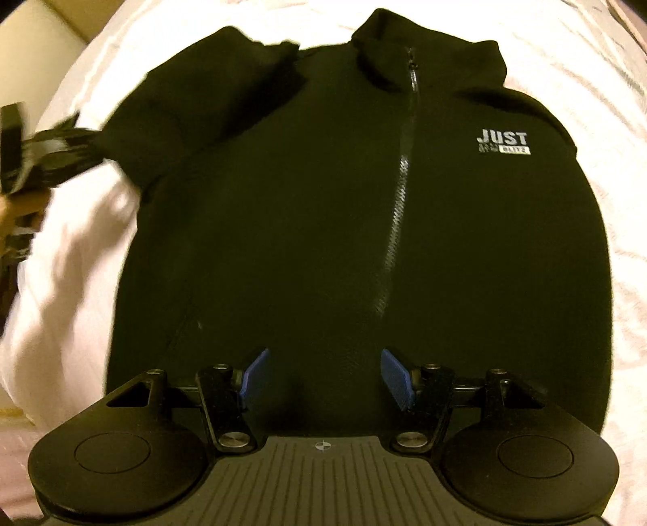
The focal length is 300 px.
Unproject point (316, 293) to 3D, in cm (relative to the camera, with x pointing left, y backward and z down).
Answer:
(0.8, -19.9, 0.8)

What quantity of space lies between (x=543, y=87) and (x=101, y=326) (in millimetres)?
635

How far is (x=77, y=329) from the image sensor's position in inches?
11.91

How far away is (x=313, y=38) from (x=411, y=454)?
1.509 ft

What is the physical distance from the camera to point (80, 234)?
1.090 ft

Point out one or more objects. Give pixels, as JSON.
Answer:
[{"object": "black zip-up jacket", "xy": [323, 211]}, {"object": "pale pink bed sheet", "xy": [598, 73]}]

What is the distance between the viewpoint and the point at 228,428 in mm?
61

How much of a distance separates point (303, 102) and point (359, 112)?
0.065 metres

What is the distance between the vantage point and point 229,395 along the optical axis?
0.250 ft

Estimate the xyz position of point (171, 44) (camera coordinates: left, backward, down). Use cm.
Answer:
(30.8, -39.3, -46.7)

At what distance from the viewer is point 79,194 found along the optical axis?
0.352 metres

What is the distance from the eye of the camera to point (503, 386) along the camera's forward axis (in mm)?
77

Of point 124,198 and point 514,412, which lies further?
point 124,198

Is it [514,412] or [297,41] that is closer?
[514,412]

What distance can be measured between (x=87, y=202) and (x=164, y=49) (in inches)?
13.58

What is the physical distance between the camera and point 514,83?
25.5cm

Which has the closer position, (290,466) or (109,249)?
(290,466)

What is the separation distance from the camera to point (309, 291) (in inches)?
7.88
